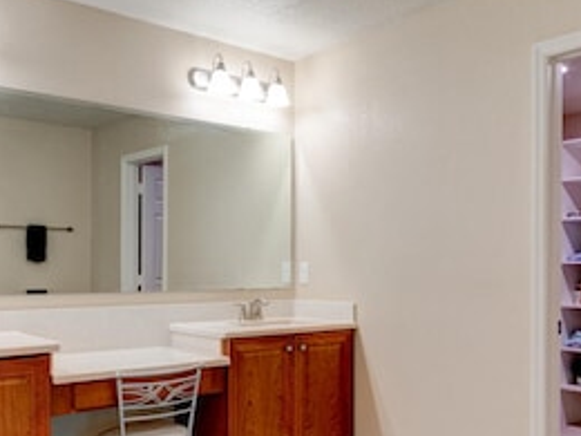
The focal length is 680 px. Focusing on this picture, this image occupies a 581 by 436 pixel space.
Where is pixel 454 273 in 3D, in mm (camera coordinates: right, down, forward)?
(780, 265, 3101)

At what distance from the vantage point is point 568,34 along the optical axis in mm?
2664

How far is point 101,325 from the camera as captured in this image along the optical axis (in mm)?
3399

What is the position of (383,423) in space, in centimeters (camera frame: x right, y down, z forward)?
(49, 107, 343)

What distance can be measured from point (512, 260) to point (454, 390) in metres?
0.70

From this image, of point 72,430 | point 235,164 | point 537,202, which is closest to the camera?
point 537,202

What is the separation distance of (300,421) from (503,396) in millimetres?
1066

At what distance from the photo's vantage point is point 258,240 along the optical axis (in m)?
3.96

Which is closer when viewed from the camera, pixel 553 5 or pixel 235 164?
pixel 553 5

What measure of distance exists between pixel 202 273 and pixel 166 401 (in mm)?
938

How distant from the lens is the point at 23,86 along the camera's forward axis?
327cm

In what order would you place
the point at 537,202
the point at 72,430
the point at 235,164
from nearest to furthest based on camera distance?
the point at 537,202 → the point at 72,430 → the point at 235,164

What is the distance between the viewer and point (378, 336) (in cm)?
350

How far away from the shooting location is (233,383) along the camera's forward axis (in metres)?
3.18

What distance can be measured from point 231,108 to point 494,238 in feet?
5.56

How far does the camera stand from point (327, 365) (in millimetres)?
3517

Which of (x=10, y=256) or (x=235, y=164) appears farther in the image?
(x=235, y=164)

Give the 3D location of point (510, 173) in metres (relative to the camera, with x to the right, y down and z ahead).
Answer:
(0.96, -0.19, 2.86)

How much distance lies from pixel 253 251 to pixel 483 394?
1.59m

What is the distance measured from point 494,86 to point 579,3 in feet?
1.60

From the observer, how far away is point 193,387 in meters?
2.99

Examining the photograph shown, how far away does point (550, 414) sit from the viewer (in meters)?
2.68

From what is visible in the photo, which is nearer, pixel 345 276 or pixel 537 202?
pixel 537 202
